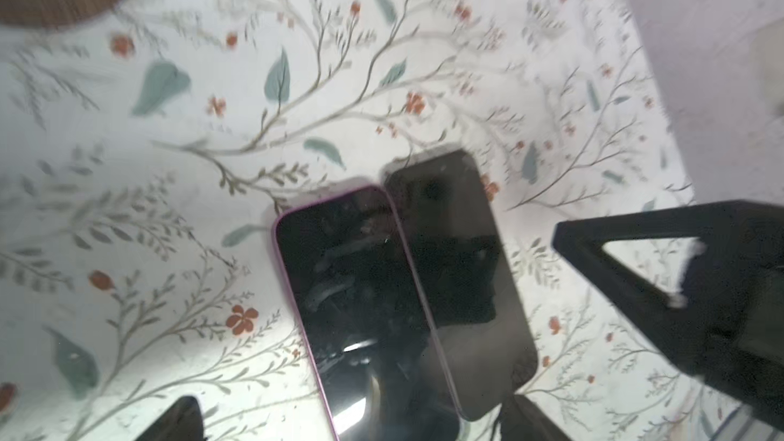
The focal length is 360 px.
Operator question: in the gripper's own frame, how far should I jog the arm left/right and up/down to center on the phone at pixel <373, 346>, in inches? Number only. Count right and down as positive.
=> [0.4, 2.3]
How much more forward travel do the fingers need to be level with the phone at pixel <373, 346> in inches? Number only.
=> 3.1
